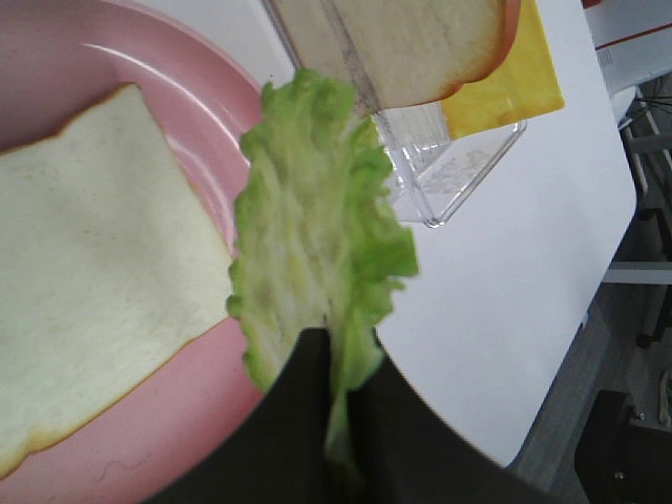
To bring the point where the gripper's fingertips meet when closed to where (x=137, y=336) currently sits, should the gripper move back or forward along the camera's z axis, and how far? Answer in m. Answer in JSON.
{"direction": "forward", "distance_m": 0.085}

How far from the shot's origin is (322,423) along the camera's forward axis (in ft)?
0.269

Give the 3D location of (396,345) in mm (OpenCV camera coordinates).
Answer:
(42, 78, 346)

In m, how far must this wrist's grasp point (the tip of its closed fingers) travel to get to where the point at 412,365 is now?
0.248

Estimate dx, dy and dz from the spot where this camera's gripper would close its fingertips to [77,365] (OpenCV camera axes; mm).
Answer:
(-93, 18, 70)

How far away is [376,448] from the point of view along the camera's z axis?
72 millimetres

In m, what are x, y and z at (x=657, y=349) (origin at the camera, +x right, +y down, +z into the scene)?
(1.661, 0.618, 2.684)

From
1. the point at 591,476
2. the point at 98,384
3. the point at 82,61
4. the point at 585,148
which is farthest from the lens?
the point at 585,148

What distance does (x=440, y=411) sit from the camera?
373 mm

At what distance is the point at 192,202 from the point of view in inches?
8.89

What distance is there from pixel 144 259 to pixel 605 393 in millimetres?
495

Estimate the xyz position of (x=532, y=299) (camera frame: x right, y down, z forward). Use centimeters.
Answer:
(17.7, 6.3, 46.5)

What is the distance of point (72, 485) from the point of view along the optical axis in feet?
0.671

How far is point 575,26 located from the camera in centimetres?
54.5

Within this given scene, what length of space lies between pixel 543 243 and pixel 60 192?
1.361 feet

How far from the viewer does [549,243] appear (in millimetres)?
490

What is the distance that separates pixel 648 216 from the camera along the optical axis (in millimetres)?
2603

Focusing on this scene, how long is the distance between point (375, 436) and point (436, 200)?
0.263m

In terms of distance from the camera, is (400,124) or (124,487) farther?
(400,124)

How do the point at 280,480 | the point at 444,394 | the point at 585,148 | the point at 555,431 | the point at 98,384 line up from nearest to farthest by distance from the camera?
1. the point at 280,480
2. the point at 98,384
3. the point at 444,394
4. the point at 585,148
5. the point at 555,431

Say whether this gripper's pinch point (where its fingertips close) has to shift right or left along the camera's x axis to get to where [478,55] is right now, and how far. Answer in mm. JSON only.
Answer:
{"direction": "right", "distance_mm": 61}

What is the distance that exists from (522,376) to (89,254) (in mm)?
375

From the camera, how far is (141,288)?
8.20 inches

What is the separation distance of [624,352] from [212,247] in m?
2.624

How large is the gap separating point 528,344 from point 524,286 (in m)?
0.052

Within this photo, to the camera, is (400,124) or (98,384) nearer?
(98,384)
